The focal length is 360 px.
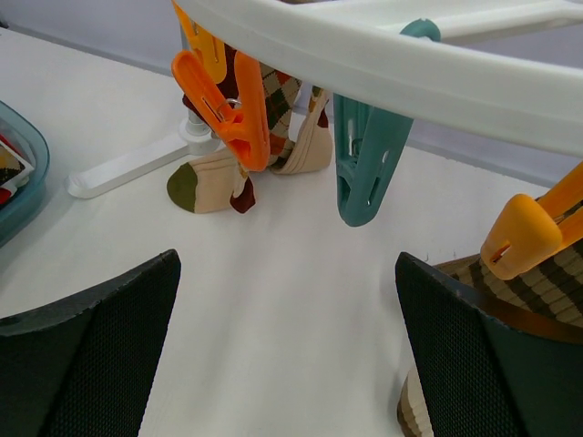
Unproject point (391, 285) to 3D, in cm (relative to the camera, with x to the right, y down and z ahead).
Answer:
(12.2, 8.4, 44.2)

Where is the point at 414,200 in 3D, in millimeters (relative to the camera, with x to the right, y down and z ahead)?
(178, -25, 520)

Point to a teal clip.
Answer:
(369,173)

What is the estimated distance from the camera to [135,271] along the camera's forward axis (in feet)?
0.387

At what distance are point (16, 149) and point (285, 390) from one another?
0.381m

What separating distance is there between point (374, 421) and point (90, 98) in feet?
1.929

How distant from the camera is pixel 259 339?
38.8 centimetres

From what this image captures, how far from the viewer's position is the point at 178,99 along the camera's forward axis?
56.9 cm

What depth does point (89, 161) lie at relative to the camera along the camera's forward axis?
48.3cm

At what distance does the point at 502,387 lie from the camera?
0.245 ft

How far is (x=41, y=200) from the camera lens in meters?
0.436

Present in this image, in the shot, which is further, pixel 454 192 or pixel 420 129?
pixel 420 129

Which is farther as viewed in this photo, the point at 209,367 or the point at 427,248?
the point at 427,248

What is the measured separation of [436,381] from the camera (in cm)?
10.8

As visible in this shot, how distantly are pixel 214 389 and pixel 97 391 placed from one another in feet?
0.978

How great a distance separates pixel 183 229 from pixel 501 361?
41.3cm

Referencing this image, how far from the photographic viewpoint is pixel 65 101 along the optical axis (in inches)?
21.12

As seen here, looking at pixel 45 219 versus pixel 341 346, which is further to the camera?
pixel 45 219
